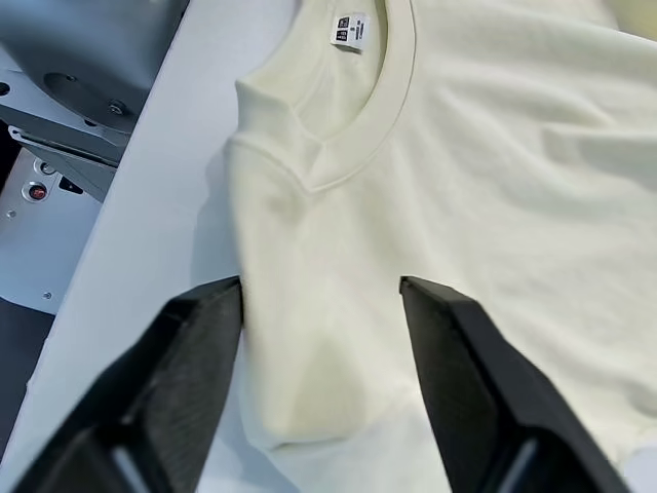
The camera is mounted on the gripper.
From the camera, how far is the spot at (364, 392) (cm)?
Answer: ~12 cm
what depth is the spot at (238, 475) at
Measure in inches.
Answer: ~4 in
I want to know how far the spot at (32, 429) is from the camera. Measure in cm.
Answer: ~10 cm
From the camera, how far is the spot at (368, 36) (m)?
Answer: ~0.15 m
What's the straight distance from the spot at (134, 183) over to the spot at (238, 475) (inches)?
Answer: ~4 in
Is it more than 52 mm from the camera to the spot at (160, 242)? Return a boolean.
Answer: True
